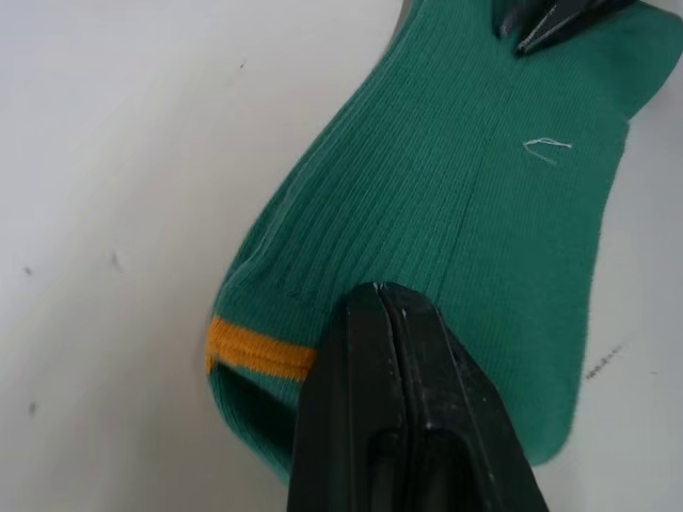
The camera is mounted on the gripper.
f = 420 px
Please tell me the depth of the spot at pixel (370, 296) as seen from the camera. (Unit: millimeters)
Depth: 80 millimeters.
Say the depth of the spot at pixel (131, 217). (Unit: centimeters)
It's 10.9 centimeters away.
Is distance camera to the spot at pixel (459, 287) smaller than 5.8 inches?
Yes.
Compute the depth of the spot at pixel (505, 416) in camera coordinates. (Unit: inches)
About 2.4 inches from the camera.
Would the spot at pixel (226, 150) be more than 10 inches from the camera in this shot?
No.
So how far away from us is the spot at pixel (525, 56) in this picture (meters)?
It's roughly 0.138 meters from the lens.
